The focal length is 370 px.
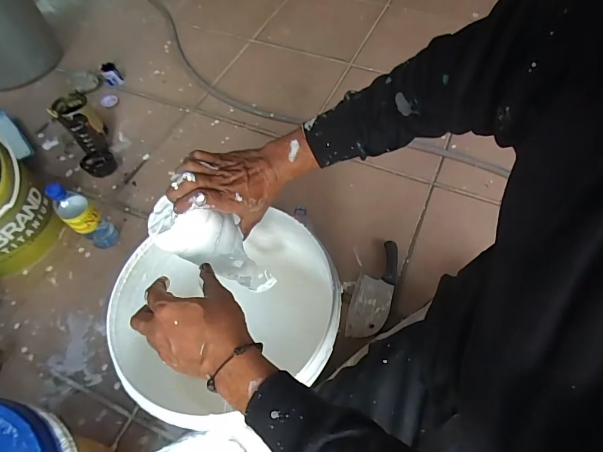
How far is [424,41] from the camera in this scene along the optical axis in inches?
53.20

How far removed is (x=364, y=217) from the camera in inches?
37.79

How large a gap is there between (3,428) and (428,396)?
55.9cm

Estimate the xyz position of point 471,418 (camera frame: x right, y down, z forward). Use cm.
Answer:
(18.3, 20.7, 39.1)

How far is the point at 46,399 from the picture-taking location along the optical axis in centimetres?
80.5

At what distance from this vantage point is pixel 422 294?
84.4 cm

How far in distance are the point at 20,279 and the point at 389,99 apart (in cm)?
97.3

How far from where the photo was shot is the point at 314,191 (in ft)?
3.159

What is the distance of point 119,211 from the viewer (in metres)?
1.026

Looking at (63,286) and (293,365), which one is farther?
(63,286)

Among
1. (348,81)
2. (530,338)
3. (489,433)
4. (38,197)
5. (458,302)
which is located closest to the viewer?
(530,338)

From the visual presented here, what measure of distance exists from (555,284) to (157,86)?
1.357 m

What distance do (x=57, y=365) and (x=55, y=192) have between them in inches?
14.66

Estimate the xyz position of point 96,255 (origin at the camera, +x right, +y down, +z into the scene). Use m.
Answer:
(-0.505, 0.073, 0.964)

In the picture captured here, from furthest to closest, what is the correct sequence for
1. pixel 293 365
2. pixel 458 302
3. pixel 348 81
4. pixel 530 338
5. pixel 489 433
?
pixel 348 81, pixel 293 365, pixel 458 302, pixel 489 433, pixel 530 338

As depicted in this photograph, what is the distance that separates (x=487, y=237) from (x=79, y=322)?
98.1 centimetres

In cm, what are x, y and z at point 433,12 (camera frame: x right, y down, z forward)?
(48.0, -77.2, 132.2)

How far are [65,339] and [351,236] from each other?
2.269ft

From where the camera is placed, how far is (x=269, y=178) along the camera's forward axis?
0.499 meters

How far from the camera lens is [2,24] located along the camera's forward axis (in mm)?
1194

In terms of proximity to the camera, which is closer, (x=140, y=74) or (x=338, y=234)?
(x=338, y=234)

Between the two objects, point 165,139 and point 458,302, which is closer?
point 458,302

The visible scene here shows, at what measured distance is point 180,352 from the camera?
36.9 centimetres
